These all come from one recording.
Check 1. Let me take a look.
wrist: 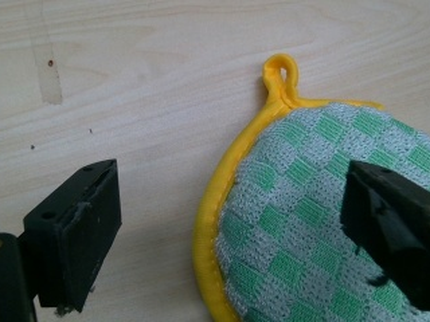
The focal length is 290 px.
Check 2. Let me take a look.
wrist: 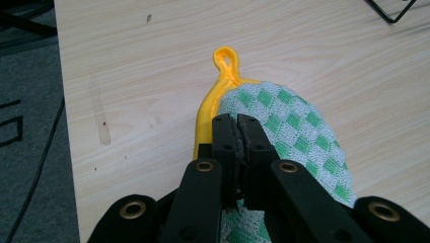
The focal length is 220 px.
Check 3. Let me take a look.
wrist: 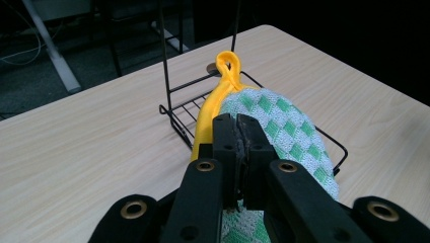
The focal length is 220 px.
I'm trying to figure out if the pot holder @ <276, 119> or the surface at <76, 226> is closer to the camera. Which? pot holder @ <276, 119>
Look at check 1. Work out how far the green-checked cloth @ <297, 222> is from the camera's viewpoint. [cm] 10.6
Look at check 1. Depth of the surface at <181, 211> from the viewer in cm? 13.3
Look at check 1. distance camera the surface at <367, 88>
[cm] 16.0
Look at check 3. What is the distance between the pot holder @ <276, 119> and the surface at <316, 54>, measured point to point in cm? 42.9
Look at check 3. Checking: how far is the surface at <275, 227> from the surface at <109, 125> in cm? 30.7
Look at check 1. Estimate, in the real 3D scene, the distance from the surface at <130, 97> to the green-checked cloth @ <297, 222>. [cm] 9.8
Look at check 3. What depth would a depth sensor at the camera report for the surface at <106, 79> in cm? 136.0
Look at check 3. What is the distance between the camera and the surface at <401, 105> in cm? 40.5
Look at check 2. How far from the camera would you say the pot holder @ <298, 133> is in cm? 15.0
